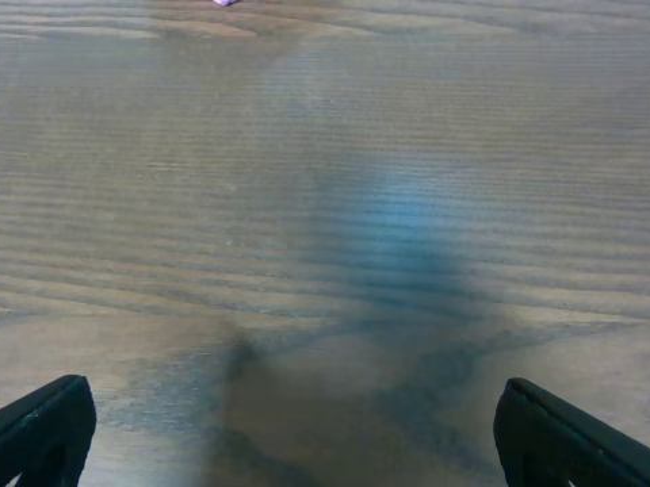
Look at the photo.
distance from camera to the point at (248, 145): 225 millimetres.
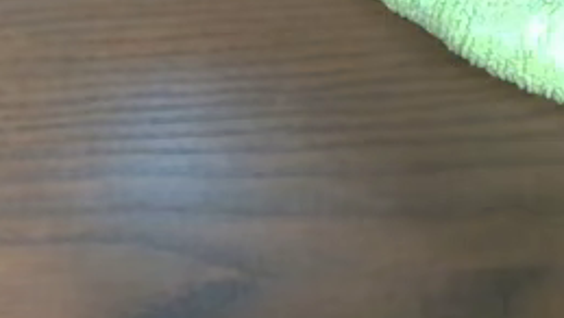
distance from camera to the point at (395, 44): 233 millimetres.
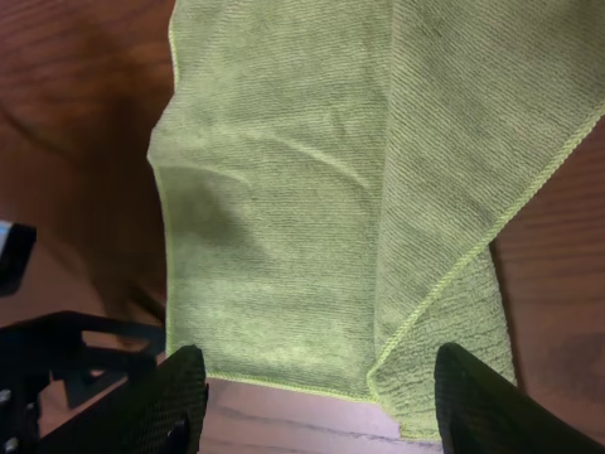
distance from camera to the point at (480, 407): 70 millimetres.
